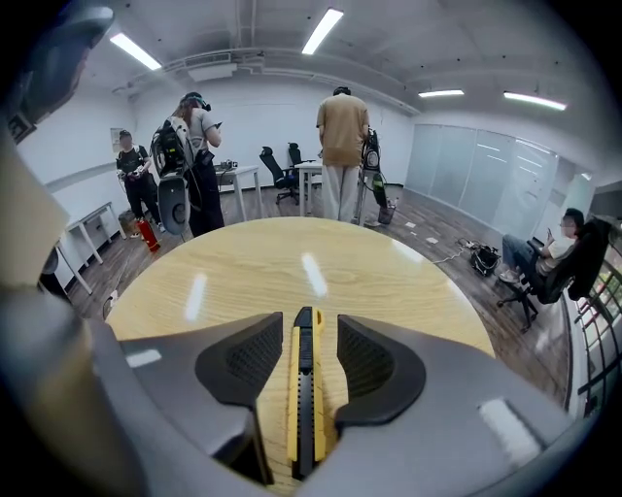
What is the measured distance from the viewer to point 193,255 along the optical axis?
0.251m

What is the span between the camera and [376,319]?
0.517ft

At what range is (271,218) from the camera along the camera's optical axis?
39.7 centimetres

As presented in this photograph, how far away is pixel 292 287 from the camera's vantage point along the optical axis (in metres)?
0.203

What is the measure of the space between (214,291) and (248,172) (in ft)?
5.023

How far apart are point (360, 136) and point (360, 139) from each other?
0.93 inches

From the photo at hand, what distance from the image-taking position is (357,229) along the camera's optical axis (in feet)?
1.162

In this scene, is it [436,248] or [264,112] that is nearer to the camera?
[436,248]

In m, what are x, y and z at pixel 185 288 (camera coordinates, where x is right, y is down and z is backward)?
(-0.197, 0.068, -0.183)

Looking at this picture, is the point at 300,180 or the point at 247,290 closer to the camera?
the point at 247,290

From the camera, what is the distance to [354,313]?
0.552ft

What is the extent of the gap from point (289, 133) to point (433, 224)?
11.131 ft

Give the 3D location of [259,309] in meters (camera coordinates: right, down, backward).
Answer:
(-0.066, 0.080, -0.171)

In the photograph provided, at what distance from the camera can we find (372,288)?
0.654 feet

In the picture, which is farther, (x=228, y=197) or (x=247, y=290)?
(x=228, y=197)

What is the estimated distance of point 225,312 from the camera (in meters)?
0.162

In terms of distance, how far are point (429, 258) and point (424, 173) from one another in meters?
3.587
